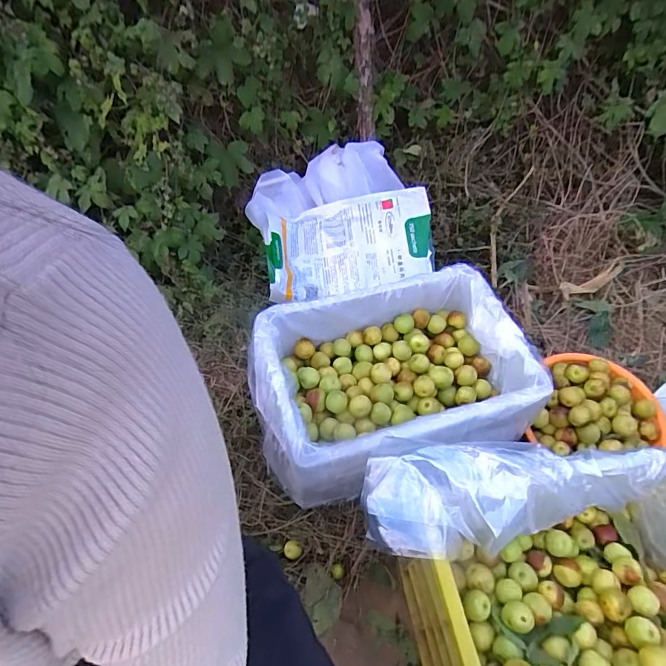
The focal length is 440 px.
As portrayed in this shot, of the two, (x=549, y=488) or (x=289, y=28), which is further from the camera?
(x=289, y=28)

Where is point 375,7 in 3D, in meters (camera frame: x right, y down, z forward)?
(0.121, -0.926, 1.262)

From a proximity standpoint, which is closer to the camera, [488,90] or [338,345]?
[338,345]

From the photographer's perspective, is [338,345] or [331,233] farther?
[331,233]

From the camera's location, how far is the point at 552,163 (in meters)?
1.397

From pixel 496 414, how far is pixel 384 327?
0.289 m

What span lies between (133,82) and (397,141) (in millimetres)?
812

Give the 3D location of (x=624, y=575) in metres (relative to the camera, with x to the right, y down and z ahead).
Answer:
(0.375, 0.311, 0.569)

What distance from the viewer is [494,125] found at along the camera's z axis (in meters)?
1.301

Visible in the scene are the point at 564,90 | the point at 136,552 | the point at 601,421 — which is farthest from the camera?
the point at 564,90

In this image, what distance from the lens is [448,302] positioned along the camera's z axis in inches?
34.54

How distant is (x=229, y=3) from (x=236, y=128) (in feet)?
0.979

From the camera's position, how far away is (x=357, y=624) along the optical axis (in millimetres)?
700

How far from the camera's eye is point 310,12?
3.920 feet

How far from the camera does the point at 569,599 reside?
575mm

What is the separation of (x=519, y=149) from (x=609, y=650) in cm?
132.9

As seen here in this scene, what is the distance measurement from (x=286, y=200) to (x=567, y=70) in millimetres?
825

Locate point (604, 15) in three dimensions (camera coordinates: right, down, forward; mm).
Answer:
(673, -789, 1100)

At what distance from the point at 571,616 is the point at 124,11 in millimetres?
1377

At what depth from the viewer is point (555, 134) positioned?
1370 millimetres

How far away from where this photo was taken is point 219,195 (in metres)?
1.304

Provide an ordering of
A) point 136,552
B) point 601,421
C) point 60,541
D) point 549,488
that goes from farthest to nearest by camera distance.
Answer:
1. point 601,421
2. point 549,488
3. point 136,552
4. point 60,541

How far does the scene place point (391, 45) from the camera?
4.400ft
